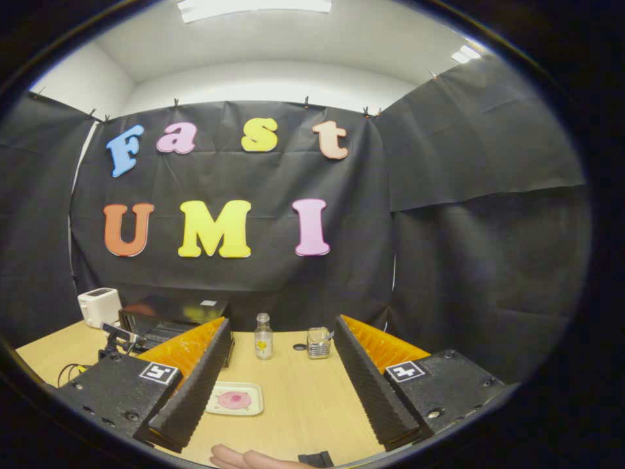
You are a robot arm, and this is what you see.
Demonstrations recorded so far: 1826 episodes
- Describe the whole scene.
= A two-jawed gripper with orange inner parts reaches over a light wooden table holding a clear bottle, a small clear container, a pale tray and a white appliance. Black cloth hangs around the workspace, with large colourful letters fixed to it. Part of a hand shows at the bottom edge.
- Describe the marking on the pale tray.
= It has a pink picture that looks like a cartoon pig.
- The point at (173, 316) vs the spot at (214, 188), which is nearer the lens?
= point at (173, 316)
- Say the depth of the spot at (174, 114). Report lengths in cm. Leave out the unit.
= 84
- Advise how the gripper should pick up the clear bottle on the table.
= Close the jaws gently around the middle of its body and keep it upright, since it may be breakable.
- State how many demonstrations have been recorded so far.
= 1826 episodes
- How far away from the viewer does the spot at (383, 245) sit in cm? Leave out the unit.
= 112
